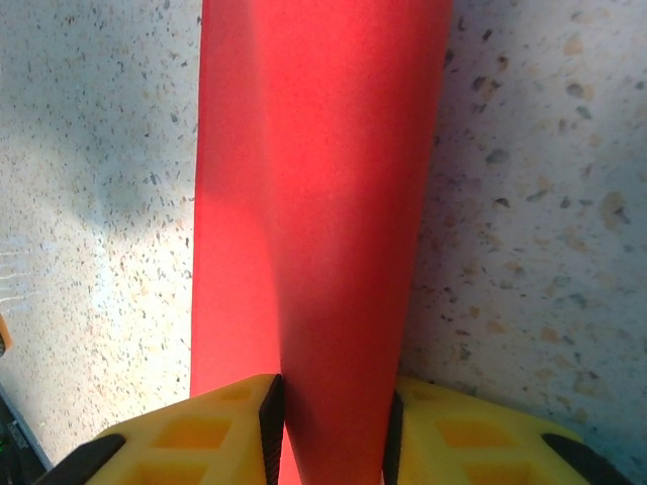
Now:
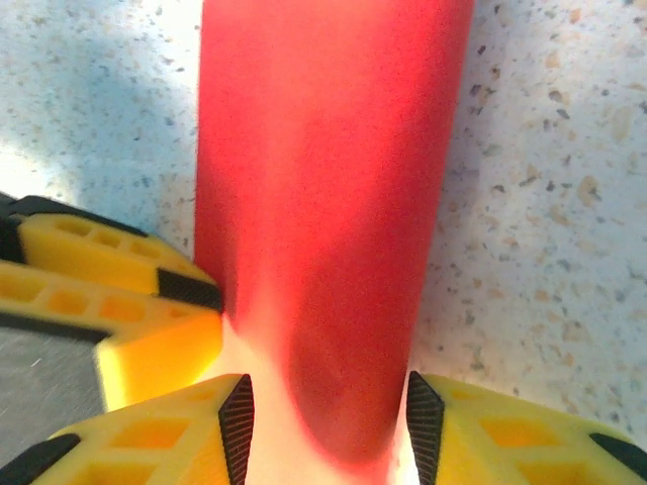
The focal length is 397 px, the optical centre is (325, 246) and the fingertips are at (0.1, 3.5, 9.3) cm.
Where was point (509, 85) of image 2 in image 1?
[518, 77]
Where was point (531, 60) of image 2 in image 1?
[546, 45]
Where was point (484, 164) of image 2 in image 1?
[487, 172]
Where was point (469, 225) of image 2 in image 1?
[467, 244]
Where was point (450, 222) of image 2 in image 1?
[446, 239]
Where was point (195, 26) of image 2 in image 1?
[197, 18]
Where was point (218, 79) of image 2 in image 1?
[216, 71]
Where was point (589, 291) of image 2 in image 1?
[609, 333]
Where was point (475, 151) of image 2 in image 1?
[477, 156]
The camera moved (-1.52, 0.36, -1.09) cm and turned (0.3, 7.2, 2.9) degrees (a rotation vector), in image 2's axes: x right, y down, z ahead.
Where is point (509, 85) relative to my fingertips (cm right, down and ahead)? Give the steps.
Same point in image 1: (518, 77)
Lens distortion: small
Corrected for the turn = (518, 77) rotated by (-0.3, -7.2, -2.9) degrees = (451, 80)
Shift in x = 451 - 509 = -58 px
Pixels from centre = 451 - 325 = 126 px
Depth = (focal length * move right - pixels from centre * move ahead) / shift = (397 * (-1.52) - 126 * (-1.09)) / (-58) = (-603.44 - (-137.34)) / (-58) = -466.1 / (-58) = 8.0 cm
Right of the camera = (x - centre x) * depth / focal length = (509 - 325) * 8.0 / 397 = 3.7 cm
Down from the camera = (y - centre y) * depth / focal length = (85 - 246) * 8.0 / 397 = -3.2 cm
Offset = (right, down, depth) - fingertips = (3.7, -3.2, 8.0) - (0.1, 3.5, 9.3) = (3.6, -6.7, -1.3) cm
Between the fingers? no
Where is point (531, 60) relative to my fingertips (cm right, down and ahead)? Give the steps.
Same point in image 1: (546, 45)
Lens distortion: small
Corrected for the turn = (546, 45) rotated by (-0.3, -7.2, -2.9) degrees = (475, 50)
Shift in x = 475 - 531 = -56 px
Pixels from centre = 475 - 325 = 150 px
Depth = (focal length * move right - pixels from centre * move ahead) / shift = (397 * (-1.52) - 150 * (-1.09)) / (-56) = (-603.44 - (-163.5)) / (-56) = -439.94 / (-56) = 7.9 cm
Right of the camera = (x - centre x) * depth / focal length = (531 - 325) * 7.9 / 397 = 4.1 cm
Down from the camera = (y - centre y) * depth / focal length = (60 - 246) * 7.9 / 397 = -3.7 cm
Offset = (right, down, depth) - fingertips = (4.1, -3.7, 7.9) - (0.1, 3.5, 9.3) = (4.0, -7.2, -1.4) cm
Between the fingers? no
